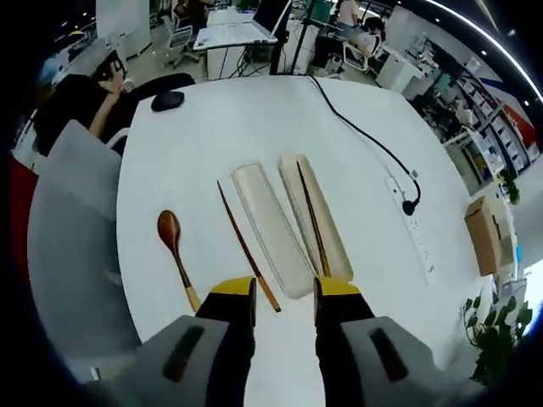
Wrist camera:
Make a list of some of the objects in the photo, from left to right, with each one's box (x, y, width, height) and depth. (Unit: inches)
- black computer mouse: [151, 91, 33, 21], 13.7 in
- wooden spoon: [157, 209, 43, 103], 9.4 in
- wooden chopstick: [217, 181, 64, 131], 9.1 in
- wooden chopstick: [297, 162, 34, 115], 9.9 in
- white power strip: [385, 177, 50, 109], 13.1 in

